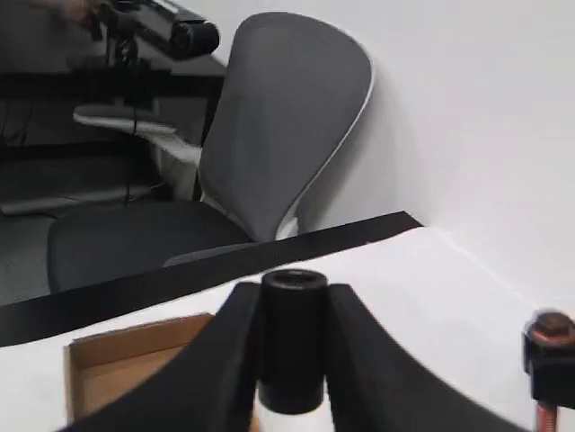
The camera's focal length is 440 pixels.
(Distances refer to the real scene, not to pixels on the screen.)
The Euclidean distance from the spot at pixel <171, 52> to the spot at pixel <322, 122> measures 425mm.
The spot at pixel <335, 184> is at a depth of 1060mm.
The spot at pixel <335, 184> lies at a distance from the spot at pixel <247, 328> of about 979mm.
